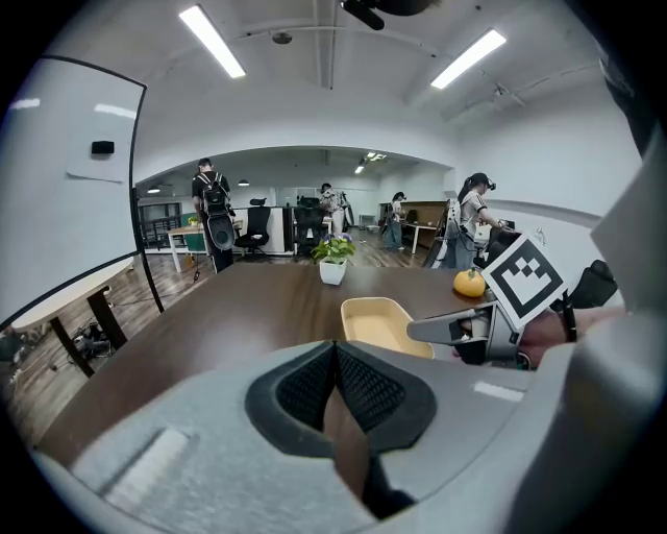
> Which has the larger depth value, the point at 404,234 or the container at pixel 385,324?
the point at 404,234
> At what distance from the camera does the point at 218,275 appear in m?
0.48 m
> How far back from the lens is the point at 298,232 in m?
2.62 m
